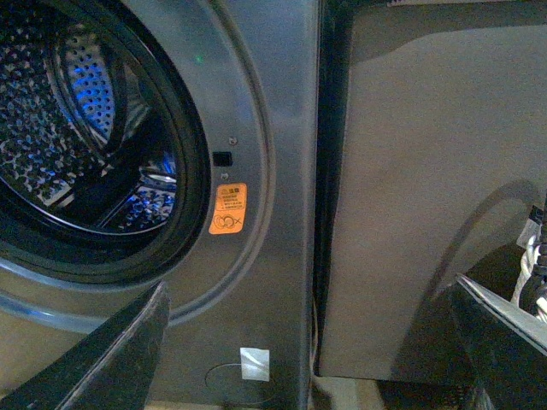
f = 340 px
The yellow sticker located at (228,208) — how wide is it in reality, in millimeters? 33 millimeters
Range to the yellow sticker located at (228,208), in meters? 0.352 meters
